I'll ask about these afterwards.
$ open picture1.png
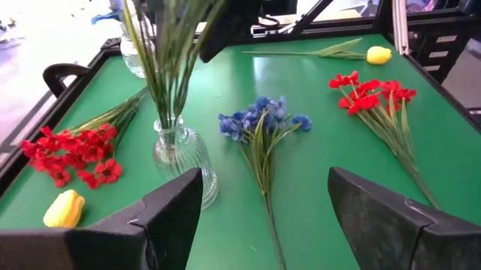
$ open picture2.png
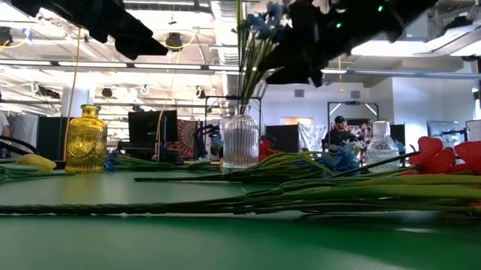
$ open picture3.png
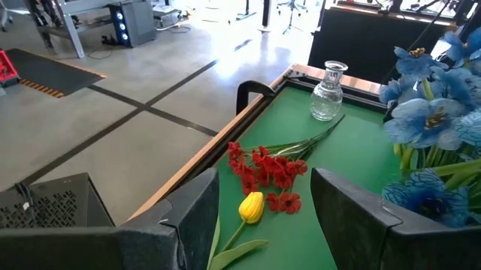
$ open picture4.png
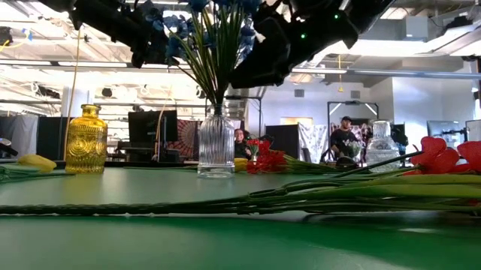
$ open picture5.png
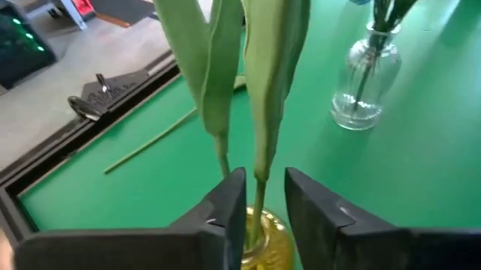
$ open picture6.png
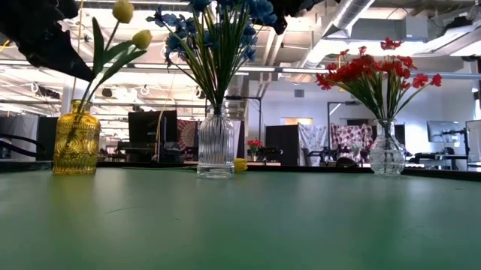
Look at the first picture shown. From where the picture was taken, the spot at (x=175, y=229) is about eight centimetres away.
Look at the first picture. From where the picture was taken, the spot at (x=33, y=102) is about two hundred ten centimetres away.
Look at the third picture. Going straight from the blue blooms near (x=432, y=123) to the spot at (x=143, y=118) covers two hundred eleven centimetres.
